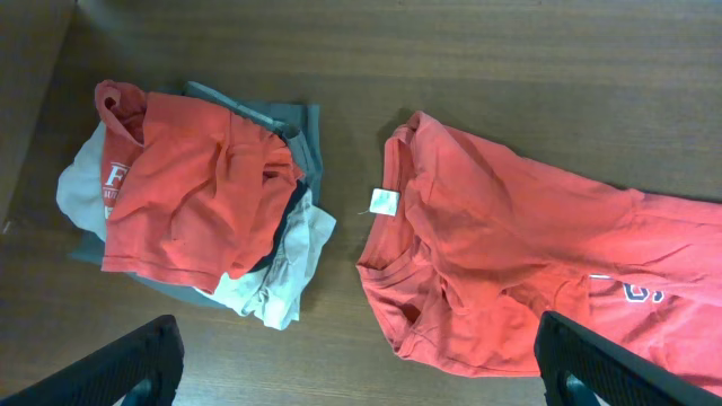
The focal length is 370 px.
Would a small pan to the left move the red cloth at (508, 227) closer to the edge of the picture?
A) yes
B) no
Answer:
A
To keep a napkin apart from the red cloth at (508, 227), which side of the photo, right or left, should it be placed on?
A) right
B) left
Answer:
B
